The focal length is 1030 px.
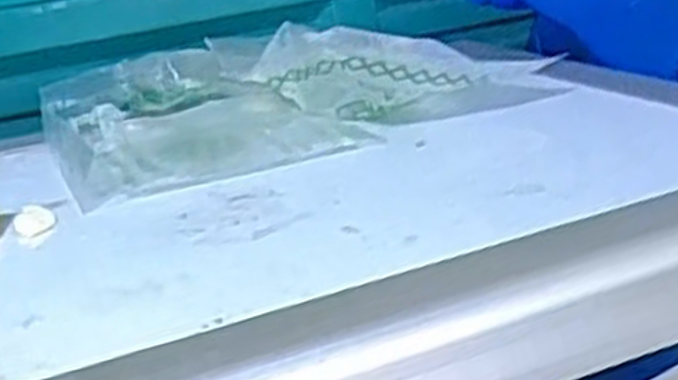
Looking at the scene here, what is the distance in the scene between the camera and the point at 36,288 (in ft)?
0.985

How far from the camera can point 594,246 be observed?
0.935 feet

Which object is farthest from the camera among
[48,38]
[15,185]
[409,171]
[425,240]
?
[48,38]

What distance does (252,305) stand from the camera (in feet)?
0.882

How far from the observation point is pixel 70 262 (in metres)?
0.319

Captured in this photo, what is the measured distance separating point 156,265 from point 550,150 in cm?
14.8

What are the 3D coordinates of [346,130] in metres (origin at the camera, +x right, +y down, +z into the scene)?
(0.003, -0.024, 0.419)

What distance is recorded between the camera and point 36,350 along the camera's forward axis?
258 mm

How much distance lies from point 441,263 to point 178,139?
0.179 m

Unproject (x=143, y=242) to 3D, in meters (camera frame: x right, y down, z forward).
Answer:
(-0.062, 0.017, 0.328)

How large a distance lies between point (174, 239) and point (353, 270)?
7.3 cm

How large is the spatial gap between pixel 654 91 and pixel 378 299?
0.706ft

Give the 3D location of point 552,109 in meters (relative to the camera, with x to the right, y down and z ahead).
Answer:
(0.086, -0.033, 0.423)

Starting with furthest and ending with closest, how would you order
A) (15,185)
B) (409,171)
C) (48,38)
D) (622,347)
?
(48,38) > (15,185) > (409,171) > (622,347)

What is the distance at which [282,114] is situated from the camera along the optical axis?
44.8 centimetres

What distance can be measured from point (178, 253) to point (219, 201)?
0.148 ft

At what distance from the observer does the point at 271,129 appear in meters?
0.429

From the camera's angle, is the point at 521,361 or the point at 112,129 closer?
the point at 521,361

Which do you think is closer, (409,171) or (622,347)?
(622,347)

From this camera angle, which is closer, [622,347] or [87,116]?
[622,347]

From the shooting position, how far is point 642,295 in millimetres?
270

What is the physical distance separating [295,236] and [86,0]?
0.289 meters

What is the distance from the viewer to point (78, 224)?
0.351 m
